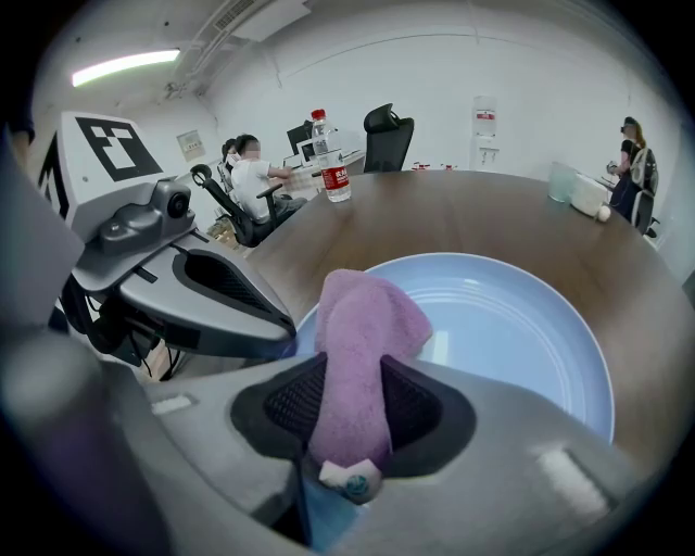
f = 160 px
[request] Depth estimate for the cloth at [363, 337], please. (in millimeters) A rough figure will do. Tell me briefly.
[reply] About 100 millimeters from the camera.
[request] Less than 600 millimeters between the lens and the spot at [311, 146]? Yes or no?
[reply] No
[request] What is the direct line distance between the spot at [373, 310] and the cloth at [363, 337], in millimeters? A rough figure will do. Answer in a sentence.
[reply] They're about 19 millimeters apart.
